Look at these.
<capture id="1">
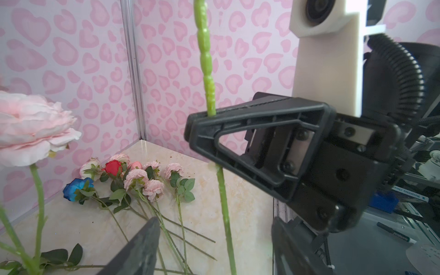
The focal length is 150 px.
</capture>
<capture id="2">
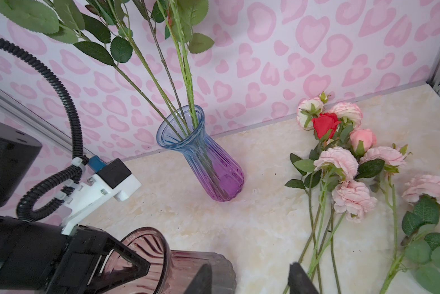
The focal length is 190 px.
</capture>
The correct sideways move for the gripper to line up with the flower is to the right.
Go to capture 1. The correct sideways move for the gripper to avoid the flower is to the right.
